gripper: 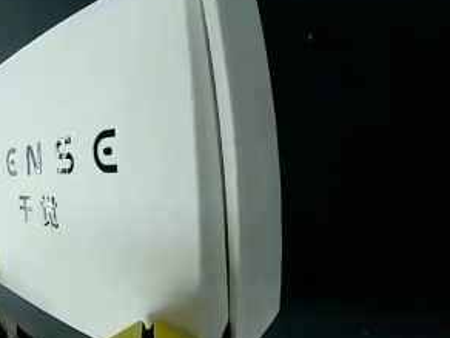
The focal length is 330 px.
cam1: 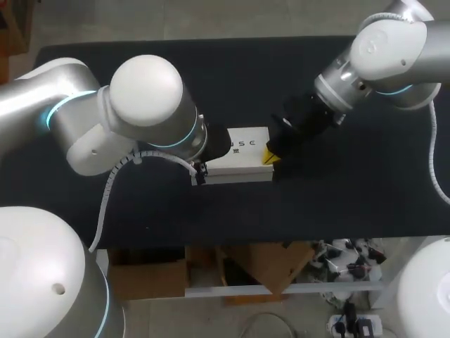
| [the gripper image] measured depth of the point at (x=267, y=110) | 12.0 cm |
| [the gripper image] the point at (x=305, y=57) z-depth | 11.8 cm |
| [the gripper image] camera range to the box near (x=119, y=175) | 10.3 cm |
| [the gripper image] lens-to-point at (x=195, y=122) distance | 8.9 cm |
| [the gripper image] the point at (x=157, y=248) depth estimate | 9.7 cm |
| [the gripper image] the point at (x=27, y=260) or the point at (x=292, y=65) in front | the point at (x=292, y=65) |
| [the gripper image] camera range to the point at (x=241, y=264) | 9.7 cm |
